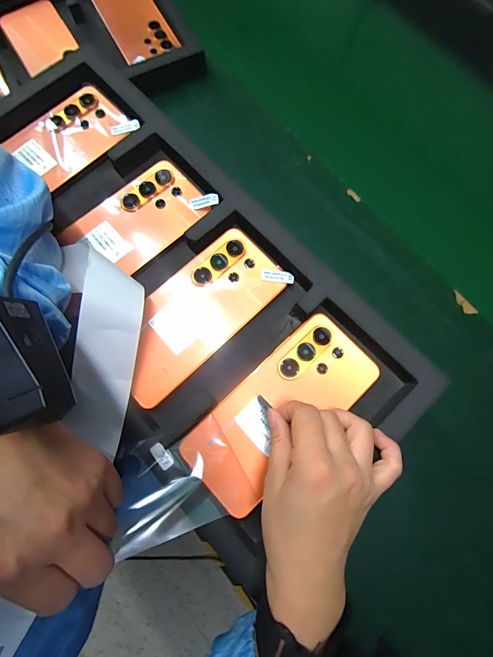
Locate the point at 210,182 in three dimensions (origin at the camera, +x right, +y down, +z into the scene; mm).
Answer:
(-34, -140, 293)

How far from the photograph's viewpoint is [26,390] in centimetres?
14.5

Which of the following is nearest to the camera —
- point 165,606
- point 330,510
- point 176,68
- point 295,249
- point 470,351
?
point 330,510

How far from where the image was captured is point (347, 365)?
0.265 meters

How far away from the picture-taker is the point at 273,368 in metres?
0.265

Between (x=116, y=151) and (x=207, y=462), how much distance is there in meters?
0.302

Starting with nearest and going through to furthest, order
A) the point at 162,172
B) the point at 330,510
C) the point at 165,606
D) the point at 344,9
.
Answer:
the point at 330,510 → the point at 162,172 → the point at 165,606 → the point at 344,9

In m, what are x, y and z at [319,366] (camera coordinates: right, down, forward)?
(0.063, 0.033, 0.265)

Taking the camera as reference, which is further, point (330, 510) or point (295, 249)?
point (295, 249)

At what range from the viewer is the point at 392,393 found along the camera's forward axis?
269mm

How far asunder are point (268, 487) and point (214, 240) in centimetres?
21.2

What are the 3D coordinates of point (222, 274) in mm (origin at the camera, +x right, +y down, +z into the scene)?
(-22, -50, 281)

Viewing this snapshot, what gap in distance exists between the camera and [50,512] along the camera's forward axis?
0.160 meters

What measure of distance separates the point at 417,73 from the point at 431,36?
5.3 cm

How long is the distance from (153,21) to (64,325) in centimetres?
46.0

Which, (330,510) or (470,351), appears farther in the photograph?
(470,351)

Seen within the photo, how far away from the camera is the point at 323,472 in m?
0.183

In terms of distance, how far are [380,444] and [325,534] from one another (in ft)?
0.257

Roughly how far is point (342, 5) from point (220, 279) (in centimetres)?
151.3

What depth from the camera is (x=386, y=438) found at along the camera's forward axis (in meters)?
0.228

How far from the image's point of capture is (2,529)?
0.150 m

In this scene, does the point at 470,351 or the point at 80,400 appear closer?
the point at 80,400

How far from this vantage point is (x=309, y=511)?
0.181 m
